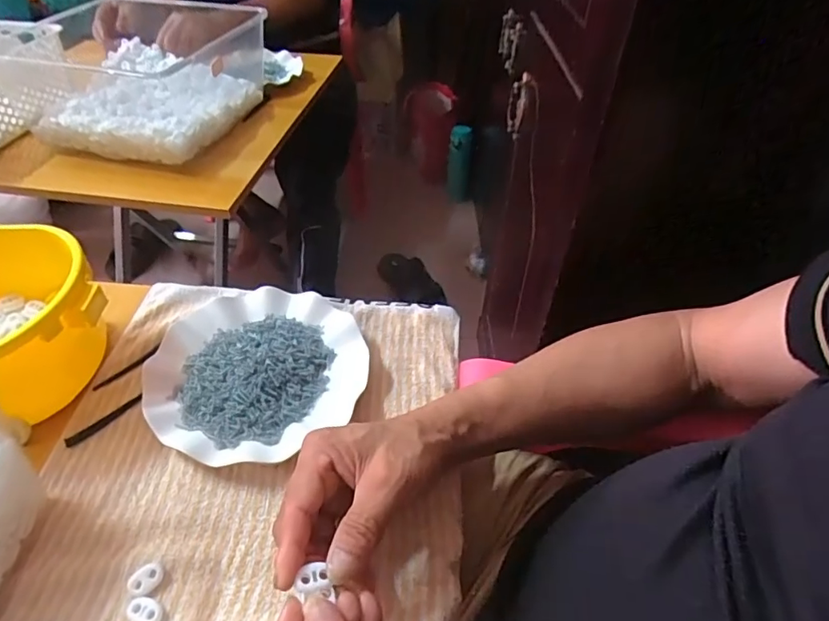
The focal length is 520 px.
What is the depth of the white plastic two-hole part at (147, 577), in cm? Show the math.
Edge pixels: (129, 593), (162, 566)
True size ~ 2.7 cm
Apparent size = sqrt((162 - 129)**2 + (593 - 566)**2) = 43 px
Distance from the camera = focal length * true size / apparent size = 520 * 2.7 / 43 = 32.7 cm
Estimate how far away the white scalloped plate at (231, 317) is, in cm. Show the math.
Edge pixels: (141, 376), (369, 376)
True size ~ 19.6 cm
Apparent size = 369 - 141 = 228 px
Distance from the camera = focal length * true size / apparent size = 520 * 19.6 / 228 = 44.7 cm
